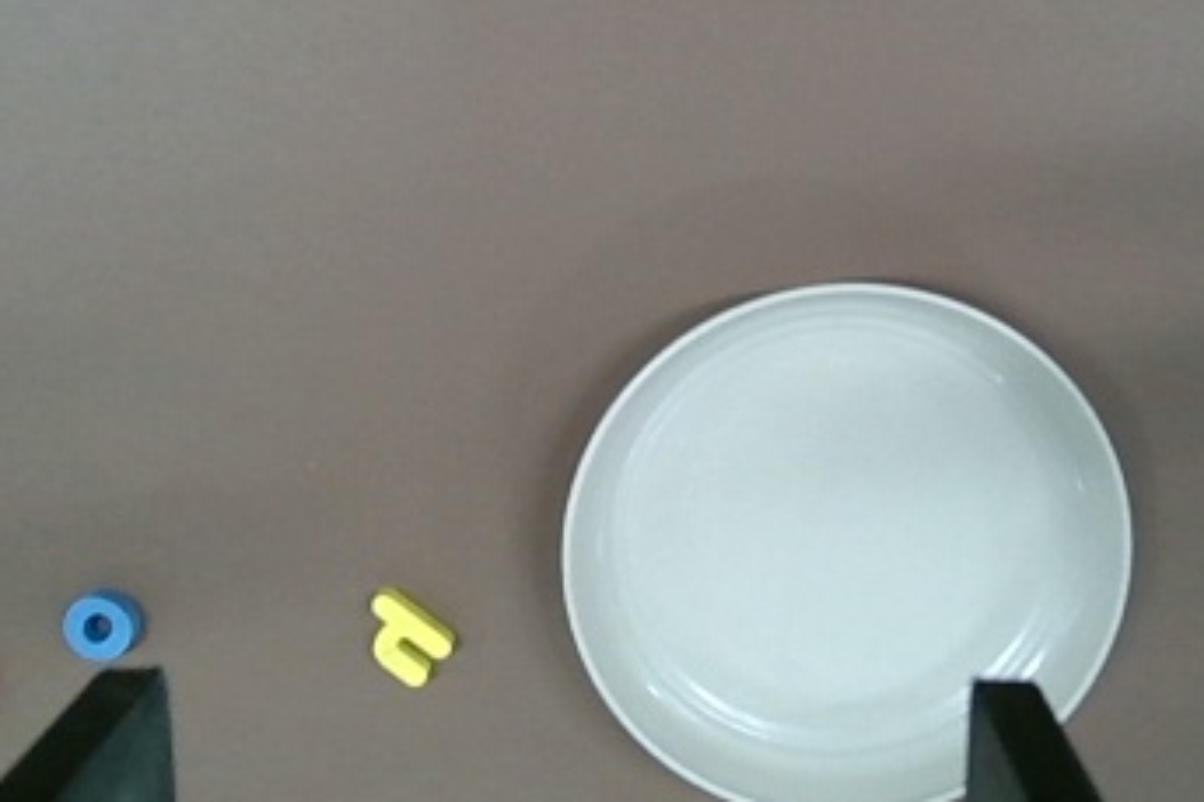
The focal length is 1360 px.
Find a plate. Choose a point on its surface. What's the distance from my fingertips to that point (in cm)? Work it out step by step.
Where the fingertips would meet: pixel (580, 709), depth ~ 16.4 cm
Plate: pixel (852, 506), depth ~ 48.8 cm
Forward = object depth - fingertip depth = 48.8 - 16.4 = 32.4 cm
Right of the fingertips ~ 7.6 cm
Down from the fingertips ~ 4.5 cm
Straight-line distance = sqrt(forward**2 + right**2 + down**2) = sqrt(32.4**2 + 7.6**2 + 4.5**2) = 33.6 cm
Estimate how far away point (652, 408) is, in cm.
47.5
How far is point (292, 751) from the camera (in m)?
0.51
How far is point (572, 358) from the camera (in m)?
0.48
